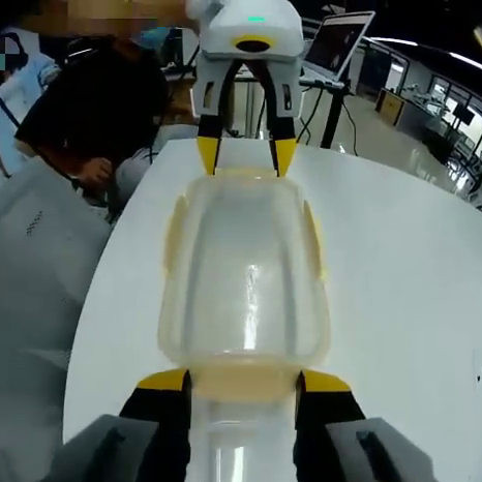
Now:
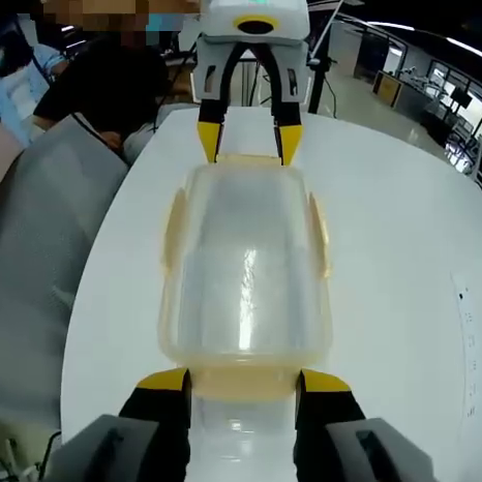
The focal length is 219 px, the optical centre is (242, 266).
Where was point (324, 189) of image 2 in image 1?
[359, 274]
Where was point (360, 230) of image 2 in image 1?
[396, 329]
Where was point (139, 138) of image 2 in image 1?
[132, 165]
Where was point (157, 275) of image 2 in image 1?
hidden
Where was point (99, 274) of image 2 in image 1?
[88, 389]
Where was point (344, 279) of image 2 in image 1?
[375, 399]
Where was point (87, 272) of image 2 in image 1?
[73, 381]
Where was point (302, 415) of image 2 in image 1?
on the gripper
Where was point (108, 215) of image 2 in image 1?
[88, 304]
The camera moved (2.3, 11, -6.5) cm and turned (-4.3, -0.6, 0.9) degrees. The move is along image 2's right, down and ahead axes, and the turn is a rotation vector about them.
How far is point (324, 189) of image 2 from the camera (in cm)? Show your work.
In image 1: (359, 274)
Lens distortion: too large to triangulate
Estimated depth ≈ 31.1 cm
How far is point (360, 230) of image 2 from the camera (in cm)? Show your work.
In image 1: (396, 329)
Lens distortion: too large to triangulate
Estimated depth ≈ 27.8 cm
